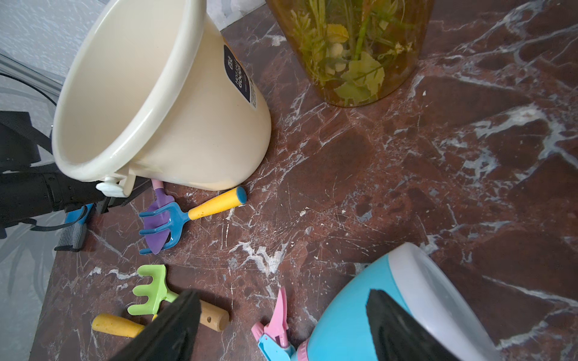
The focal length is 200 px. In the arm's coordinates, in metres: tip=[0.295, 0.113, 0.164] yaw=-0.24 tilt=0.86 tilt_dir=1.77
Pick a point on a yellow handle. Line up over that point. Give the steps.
Yellow handle: pixel (231, 198)
Going straight down, the gripper lands at: (345, 269)
Gap right in the image ≈ -0.149 m
Gap up in the image ≈ 0.085 m
Image right, in the arm's axes = (cos(yaw), sin(yaw)) = (cos(-0.24), sin(-0.24)) = (0.971, -0.238)
Image up, in the arm's axes = (-sin(yaw), cos(yaw)) = (0.238, 0.971)
Move = gap right × image right + gap up × image up = -0.149 × (0.971, -0.238) + 0.085 × (0.238, 0.971) = (-0.124, 0.118) m
New position = tip + move = (0.295, 0.113) + (-0.124, 0.118) = (0.171, 0.231) m
Distance to move = √((-0.124)² + 0.118²) = 0.171 m
Lined up before the move (within 0.02 m)? 0.171 ≥ 0.02, so no
